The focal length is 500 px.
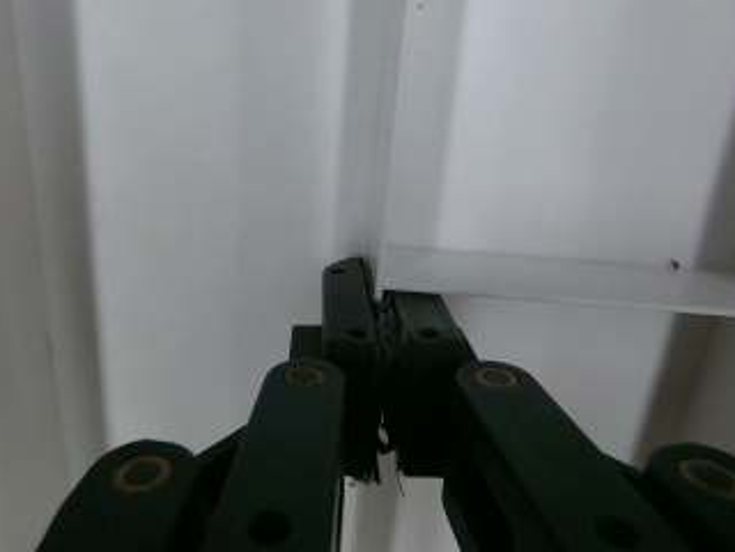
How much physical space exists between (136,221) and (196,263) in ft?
0.078

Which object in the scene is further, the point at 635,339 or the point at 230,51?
the point at 635,339

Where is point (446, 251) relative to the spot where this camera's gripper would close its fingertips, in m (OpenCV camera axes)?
(0.023, -0.015, 0.043)

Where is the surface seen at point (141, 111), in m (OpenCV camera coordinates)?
(-0.071, -0.051, 0.151)

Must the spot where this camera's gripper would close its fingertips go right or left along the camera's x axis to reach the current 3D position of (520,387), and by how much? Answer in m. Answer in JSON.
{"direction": "right", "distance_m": 0.021}

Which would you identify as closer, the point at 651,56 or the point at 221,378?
the point at 651,56

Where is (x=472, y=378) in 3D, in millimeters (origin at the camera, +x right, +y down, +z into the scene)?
(15, 15, 74)

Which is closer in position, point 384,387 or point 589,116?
point 384,387

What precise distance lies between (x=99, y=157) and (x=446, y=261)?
0.114m

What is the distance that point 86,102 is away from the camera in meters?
0.150

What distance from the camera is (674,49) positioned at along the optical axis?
145mm

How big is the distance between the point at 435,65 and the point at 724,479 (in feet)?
0.401

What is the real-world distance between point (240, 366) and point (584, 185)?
0.417ft

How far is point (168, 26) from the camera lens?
0.472 ft

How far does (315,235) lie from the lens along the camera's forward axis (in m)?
0.161

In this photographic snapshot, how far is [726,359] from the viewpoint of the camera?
15.6 cm

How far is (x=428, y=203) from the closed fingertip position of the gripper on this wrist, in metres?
0.052

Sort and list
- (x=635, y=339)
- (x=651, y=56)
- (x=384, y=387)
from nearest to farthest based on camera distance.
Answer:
(x=384, y=387)
(x=651, y=56)
(x=635, y=339)

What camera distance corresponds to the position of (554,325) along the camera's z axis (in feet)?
0.526

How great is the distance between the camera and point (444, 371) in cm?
8.3

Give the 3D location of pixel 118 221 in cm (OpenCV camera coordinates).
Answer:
(-8.3, -1.8, 16.1)

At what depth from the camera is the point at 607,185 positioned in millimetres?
155

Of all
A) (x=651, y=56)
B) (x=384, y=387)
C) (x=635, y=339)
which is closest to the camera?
(x=384, y=387)

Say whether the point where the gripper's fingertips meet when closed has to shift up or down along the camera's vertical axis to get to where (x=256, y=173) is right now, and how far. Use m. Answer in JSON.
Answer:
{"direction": "up", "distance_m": 0.040}

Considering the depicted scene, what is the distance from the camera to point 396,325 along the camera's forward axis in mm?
94

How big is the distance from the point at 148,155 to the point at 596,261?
14.5cm

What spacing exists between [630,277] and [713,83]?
62 mm
